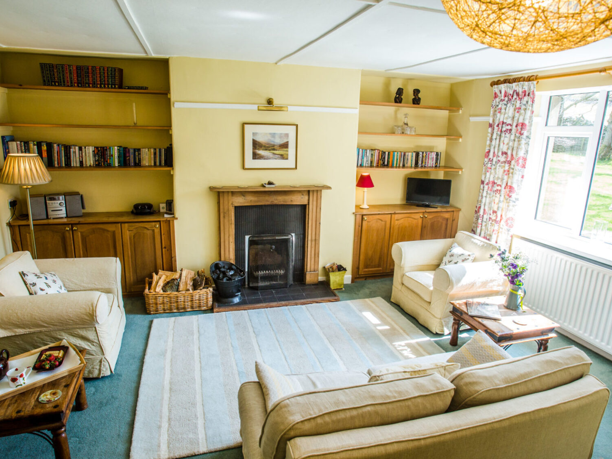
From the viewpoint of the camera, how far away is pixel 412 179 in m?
5.20

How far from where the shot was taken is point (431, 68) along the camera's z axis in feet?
13.0

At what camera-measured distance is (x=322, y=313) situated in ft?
13.1

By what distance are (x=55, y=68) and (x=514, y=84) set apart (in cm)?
461

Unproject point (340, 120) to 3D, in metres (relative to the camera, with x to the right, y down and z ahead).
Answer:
(0.40, -1.23, 4.45)

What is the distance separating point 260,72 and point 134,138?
1.58 metres

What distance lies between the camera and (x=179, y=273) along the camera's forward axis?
423 centimetres

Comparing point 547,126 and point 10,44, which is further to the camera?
point 547,126

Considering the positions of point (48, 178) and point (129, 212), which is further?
point (129, 212)

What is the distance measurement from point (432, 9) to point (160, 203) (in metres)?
3.54

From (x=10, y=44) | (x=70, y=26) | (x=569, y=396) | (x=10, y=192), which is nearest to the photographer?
(x=569, y=396)

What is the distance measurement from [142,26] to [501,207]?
3775mm

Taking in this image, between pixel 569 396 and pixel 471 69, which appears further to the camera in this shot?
pixel 471 69

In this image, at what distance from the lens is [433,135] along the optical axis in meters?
4.94

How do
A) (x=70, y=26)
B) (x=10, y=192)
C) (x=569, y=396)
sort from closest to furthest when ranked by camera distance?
1. (x=569, y=396)
2. (x=70, y=26)
3. (x=10, y=192)

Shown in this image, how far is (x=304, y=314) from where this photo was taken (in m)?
3.98

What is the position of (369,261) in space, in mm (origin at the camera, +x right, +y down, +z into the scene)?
(802, 397, 4903)

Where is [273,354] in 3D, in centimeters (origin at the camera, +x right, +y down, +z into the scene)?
(-26, 104, 325)

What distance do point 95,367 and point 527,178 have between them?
14.7ft

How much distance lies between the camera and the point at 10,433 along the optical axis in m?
1.94

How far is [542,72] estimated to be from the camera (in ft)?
12.6

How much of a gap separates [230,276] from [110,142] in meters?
1.99

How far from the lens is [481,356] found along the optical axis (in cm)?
215
